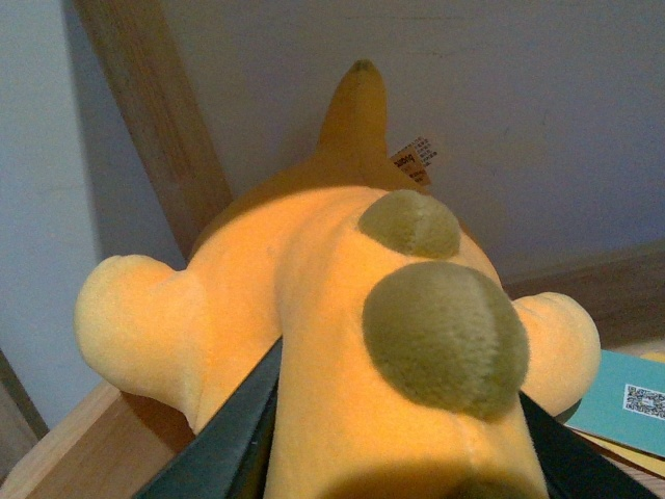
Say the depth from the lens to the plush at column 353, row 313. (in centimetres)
Around 6.5 centimetres.
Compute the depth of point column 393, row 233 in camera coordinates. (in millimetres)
Around 70 millimetres.
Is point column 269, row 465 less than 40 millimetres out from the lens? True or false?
False
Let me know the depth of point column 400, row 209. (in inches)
2.8 inches.
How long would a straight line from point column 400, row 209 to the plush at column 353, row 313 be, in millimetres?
That's roughly 20 millimetres.
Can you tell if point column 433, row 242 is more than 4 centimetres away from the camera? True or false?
True
